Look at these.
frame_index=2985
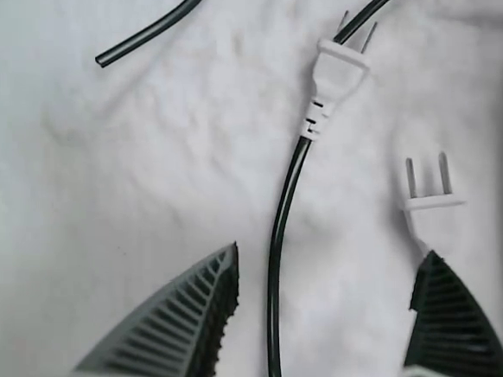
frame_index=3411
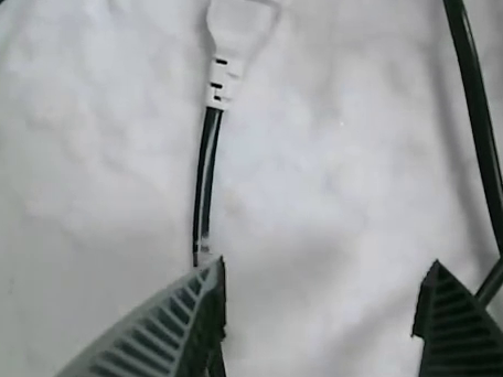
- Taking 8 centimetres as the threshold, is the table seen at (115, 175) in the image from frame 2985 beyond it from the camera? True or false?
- true
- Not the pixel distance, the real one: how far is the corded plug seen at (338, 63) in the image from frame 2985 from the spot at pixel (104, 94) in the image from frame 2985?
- approx. 10.6 centimetres
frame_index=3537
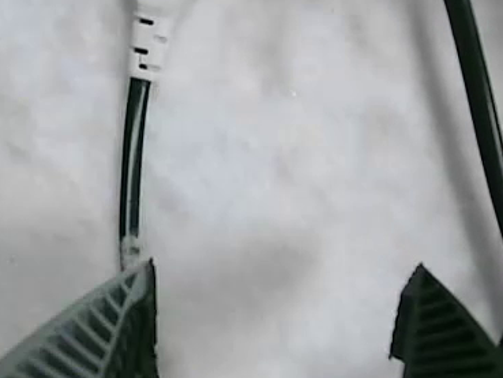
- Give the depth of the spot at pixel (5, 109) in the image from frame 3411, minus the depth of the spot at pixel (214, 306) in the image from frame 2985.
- 6.9 centimetres
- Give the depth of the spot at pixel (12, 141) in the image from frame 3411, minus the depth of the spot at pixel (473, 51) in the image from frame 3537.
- 2.7 centimetres
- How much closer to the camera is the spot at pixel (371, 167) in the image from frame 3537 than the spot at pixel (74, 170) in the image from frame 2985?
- 3.1 centimetres
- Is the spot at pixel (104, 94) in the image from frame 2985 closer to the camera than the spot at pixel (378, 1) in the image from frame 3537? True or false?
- false
